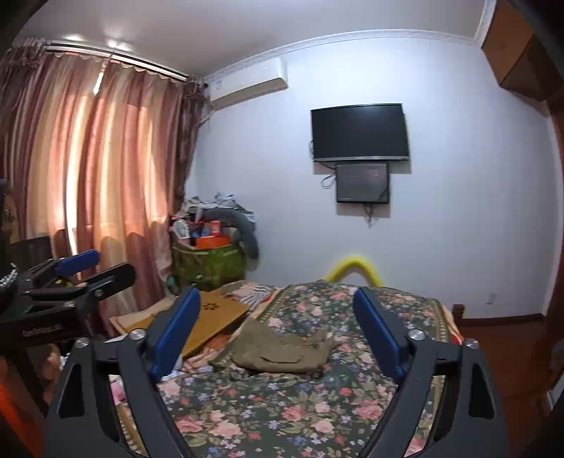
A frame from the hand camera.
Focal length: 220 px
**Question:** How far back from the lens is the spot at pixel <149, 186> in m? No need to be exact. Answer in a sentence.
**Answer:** From the viewpoint of this photo, the spot at pixel <149, 186> is 1.7 metres away.

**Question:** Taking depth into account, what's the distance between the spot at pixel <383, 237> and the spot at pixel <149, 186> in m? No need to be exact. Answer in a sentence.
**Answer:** The actual distance between the spot at pixel <383, 237> and the spot at pixel <149, 186> is close to 2.0 metres.

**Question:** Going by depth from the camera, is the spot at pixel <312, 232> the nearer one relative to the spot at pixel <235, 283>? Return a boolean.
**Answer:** false

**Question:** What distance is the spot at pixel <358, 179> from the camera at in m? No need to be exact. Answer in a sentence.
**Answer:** Measured from the camera, the spot at pixel <358, 179> is 1.4 metres away.

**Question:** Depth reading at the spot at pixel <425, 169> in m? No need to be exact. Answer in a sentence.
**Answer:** The spot at pixel <425, 169> has a depth from the camera of 1.2 metres.

